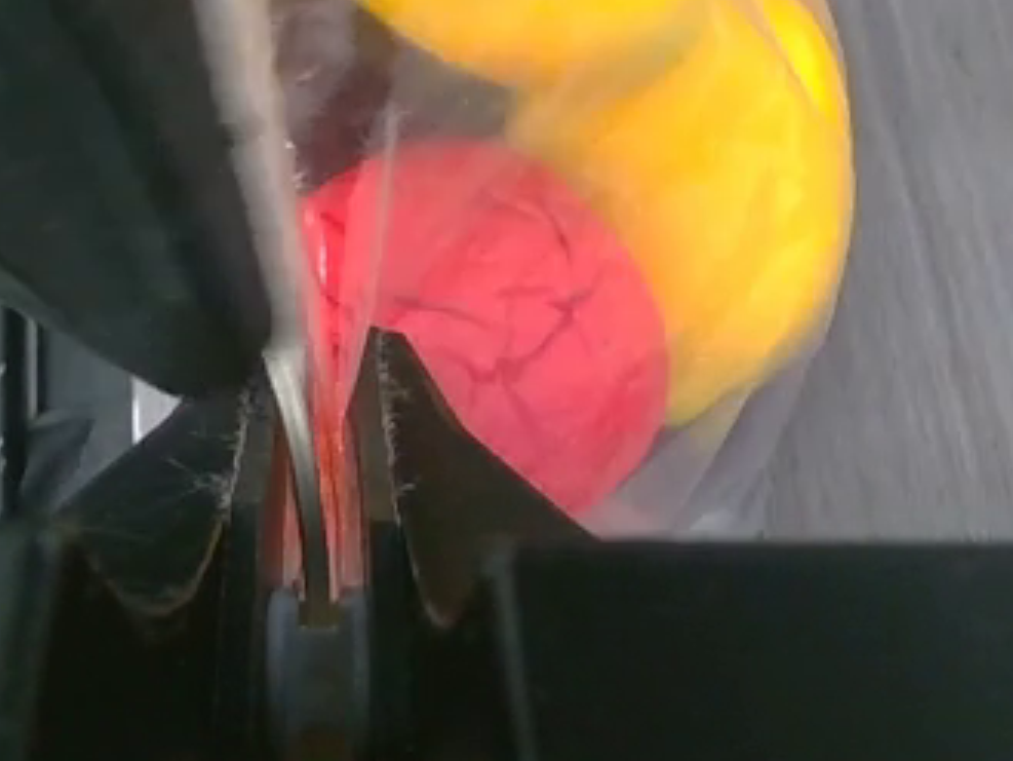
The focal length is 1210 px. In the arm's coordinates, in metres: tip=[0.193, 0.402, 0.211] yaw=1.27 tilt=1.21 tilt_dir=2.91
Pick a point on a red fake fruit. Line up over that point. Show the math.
Red fake fruit: at (518, 300)
Spot straight below the gripper: (326, 353)
Offset right in the image ≈ 0.022 m
Offset up in the image ≈ 0.012 m
Image right, in the arm's axes = (cos(yaw), sin(yaw)) = (cos(1.27), sin(1.27)) = (0.296, 0.955)
Image up, in the arm's axes = (-sin(yaw), cos(yaw)) = (-0.955, 0.296)
Move = offset right * image right + offset up * image up = 0.022 * (0.296, 0.955) + 0.012 * (-0.955, 0.296) = (-0.005, 0.025) m
New position = tip + move = (0.193, 0.402) + (-0.005, 0.025) = (0.188, 0.427) m
Distance to move = sqrt((-0.005)^2 + 0.025^2) = 0.025 m
Already lined up (within 0.02 m)? 0.025 >= 0.02, so no
